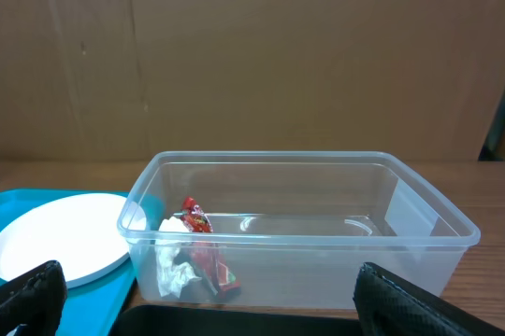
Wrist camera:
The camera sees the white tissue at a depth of 0.29 m.
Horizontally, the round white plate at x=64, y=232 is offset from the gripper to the left.
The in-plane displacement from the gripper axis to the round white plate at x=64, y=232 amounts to 0.20 m to the left and 0.18 m down.
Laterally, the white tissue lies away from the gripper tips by 0.03 m to the left.
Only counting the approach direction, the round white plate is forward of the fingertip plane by 0.26 m.
